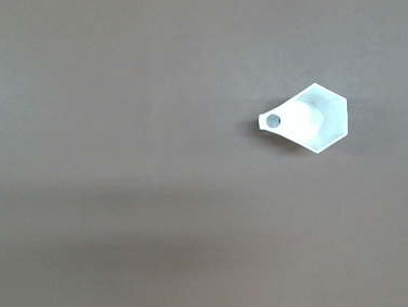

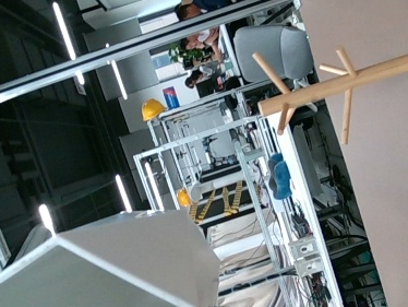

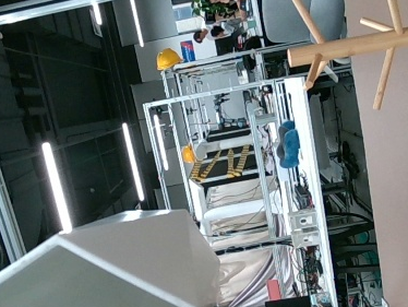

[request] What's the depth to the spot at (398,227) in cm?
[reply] 106.6cm
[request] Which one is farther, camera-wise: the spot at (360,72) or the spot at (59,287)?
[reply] the spot at (360,72)
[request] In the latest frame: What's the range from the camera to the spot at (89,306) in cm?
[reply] 18.1cm
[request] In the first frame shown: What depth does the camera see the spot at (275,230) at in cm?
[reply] 64.2cm
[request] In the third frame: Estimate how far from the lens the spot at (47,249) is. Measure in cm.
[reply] 15.7cm
